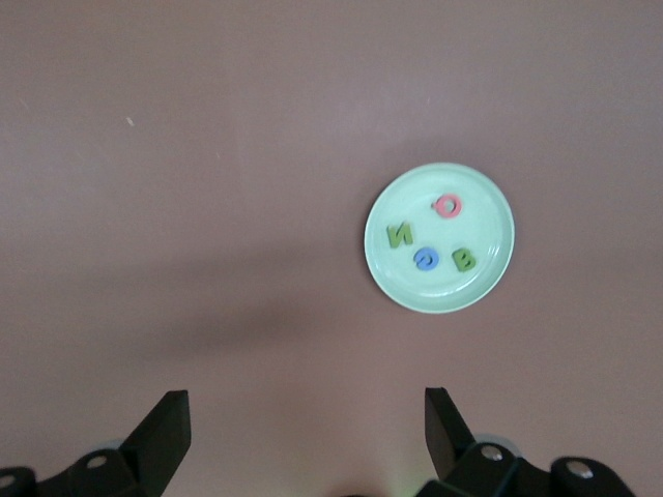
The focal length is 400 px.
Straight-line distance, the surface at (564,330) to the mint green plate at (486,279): 15 cm.
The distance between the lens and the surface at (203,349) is 57 cm.
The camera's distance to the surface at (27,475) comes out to 10 cm.
